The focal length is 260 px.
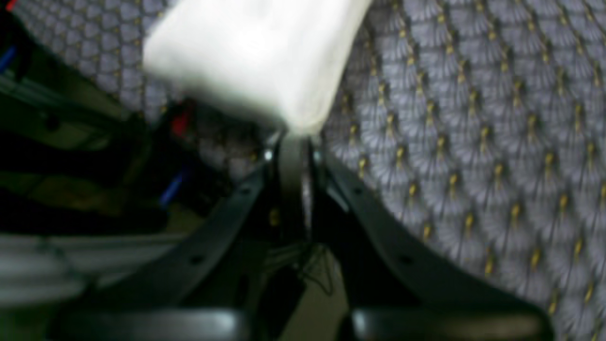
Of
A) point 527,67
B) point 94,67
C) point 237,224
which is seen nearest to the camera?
point 237,224

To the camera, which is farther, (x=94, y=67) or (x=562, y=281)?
(x=94, y=67)

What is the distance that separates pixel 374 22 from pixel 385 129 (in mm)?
93

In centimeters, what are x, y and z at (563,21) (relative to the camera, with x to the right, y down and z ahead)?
(18.4, -10.5, 17.9)

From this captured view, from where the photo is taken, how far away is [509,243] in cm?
15.9

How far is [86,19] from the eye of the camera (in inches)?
11.95

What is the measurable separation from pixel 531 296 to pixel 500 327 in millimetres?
163

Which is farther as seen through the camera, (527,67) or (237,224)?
(527,67)

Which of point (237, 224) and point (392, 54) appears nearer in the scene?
point (237, 224)

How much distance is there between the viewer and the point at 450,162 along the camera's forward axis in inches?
6.94

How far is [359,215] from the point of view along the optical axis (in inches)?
2.82

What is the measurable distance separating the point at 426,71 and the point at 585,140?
0.11m

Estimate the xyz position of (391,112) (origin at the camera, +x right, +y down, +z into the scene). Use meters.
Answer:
(0.066, -0.044, 0.193)

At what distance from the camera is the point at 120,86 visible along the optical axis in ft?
0.87

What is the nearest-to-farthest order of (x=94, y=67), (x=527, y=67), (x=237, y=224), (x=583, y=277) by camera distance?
1. (x=237, y=224)
2. (x=583, y=277)
3. (x=527, y=67)
4. (x=94, y=67)

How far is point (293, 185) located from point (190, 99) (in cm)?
18.9

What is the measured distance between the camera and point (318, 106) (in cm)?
18.9

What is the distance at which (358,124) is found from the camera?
197 millimetres

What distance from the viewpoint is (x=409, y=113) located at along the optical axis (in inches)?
7.45

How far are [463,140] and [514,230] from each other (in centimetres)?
6.4

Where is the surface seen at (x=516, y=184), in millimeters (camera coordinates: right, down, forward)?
(136, 9, 165)

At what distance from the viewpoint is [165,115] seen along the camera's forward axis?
0.789 ft

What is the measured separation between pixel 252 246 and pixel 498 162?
0.17 m
